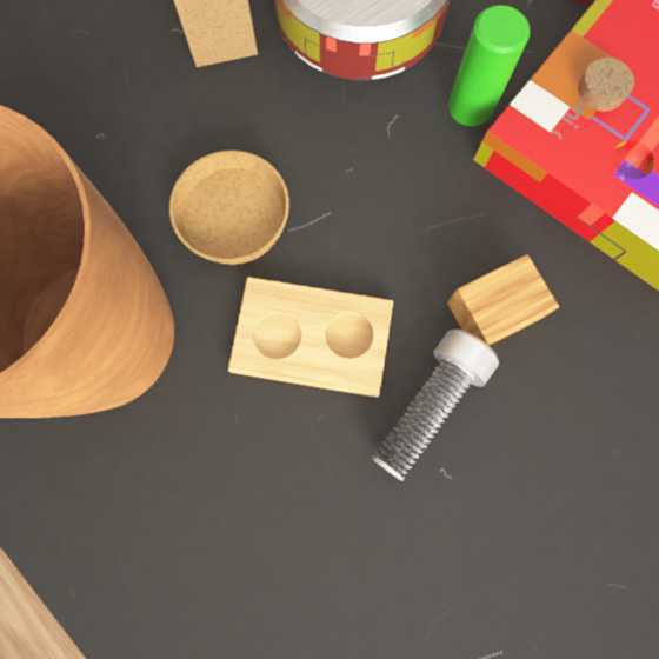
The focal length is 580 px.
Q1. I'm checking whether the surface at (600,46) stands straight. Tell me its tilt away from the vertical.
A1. 90°

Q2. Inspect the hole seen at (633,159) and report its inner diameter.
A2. 0.018 m

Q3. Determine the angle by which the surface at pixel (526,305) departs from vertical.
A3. 90°

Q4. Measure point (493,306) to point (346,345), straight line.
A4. 0.065 m

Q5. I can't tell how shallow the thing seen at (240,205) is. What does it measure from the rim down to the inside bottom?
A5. 0.010 m

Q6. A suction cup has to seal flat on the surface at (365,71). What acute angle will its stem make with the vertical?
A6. 90°

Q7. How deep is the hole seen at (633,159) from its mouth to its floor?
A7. 0.004 m

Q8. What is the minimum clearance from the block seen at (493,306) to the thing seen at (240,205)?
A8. 0.079 m

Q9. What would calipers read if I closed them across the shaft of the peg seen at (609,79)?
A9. 0.021 m

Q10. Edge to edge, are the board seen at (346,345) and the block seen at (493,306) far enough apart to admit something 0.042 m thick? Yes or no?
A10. No

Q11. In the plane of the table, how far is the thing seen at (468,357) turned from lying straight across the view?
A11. 53°

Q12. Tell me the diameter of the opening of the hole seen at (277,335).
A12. 0.021 m

